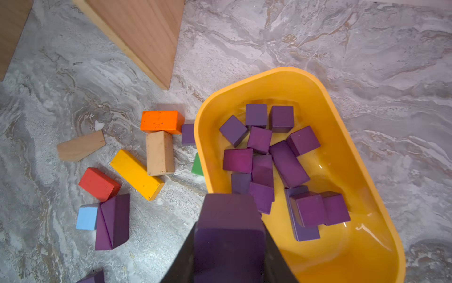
(1) In the real world, how wide is the purple brick seen at x=292, y=173?
[1] 1.2 in
[2] 0.5 in
Solution: [1]
(2) camera to the red block distance pls
[1] 4.8 in
[2] 2.3 in
[3] 10.0 in
[4] 20.7 in
Solution: [3]
